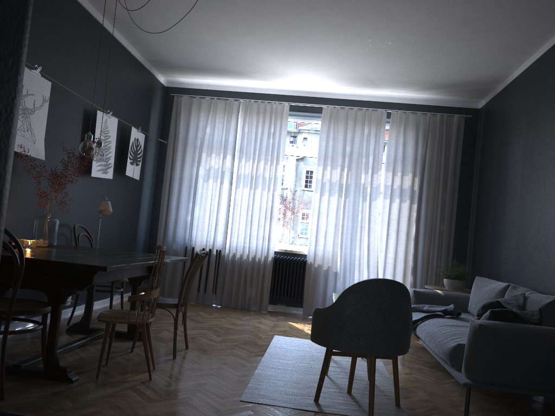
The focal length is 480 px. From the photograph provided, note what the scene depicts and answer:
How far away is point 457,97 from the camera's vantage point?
6.16 meters

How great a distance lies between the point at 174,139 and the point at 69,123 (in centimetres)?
216

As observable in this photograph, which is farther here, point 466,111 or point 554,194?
point 466,111

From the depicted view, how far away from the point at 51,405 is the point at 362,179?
15.2 feet

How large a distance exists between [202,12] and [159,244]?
3.17 m

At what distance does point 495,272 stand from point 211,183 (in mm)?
3661

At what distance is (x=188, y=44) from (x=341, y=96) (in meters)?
2.23

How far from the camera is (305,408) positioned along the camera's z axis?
2824mm

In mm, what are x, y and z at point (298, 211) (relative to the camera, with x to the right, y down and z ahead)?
(299, -58, 6712)

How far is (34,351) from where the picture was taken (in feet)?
11.3

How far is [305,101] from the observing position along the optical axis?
6.57 m

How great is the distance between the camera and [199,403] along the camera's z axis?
2.73 meters

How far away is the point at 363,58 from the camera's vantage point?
204 inches

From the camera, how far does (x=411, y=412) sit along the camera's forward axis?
2.95 meters

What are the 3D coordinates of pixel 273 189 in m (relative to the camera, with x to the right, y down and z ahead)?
(-0.05, -0.35, 6.33)

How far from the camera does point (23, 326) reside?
158 inches

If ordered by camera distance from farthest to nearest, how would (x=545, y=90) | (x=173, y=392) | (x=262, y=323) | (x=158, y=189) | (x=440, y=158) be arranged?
(x=158, y=189) → (x=440, y=158) → (x=262, y=323) → (x=545, y=90) → (x=173, y=392)

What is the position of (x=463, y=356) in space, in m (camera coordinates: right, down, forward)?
(1.23, 0.93, 3.17)

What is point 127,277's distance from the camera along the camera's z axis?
3.62m

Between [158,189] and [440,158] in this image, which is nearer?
[440,158]

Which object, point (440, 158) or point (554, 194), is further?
point (440, 158)

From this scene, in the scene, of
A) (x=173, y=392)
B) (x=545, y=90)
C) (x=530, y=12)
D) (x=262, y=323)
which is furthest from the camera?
(x=262, y=323)

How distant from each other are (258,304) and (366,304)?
11.9 ft
